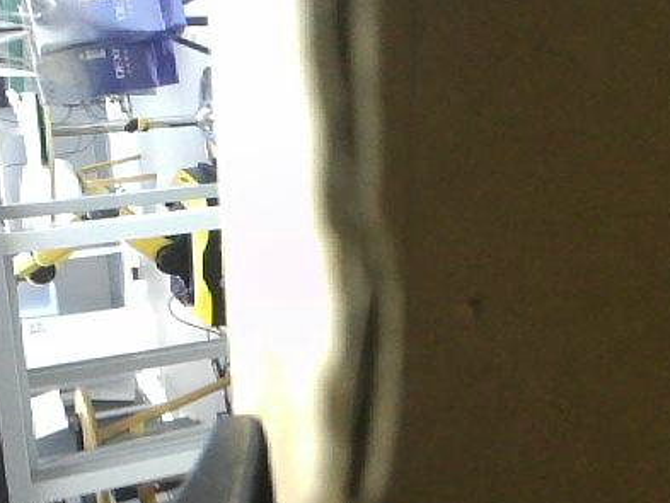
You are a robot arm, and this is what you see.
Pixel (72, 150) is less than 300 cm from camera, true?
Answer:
no
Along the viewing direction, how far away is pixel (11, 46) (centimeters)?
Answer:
About 231.0 cm from the camera.
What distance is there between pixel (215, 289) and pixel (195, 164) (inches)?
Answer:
It's about 42.9 in.
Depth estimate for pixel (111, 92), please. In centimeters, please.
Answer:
244.0 cm.
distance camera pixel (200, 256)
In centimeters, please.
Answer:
It's 374.1 cm away.
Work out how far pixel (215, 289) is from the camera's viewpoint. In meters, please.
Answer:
Estimated at 3.734 m.
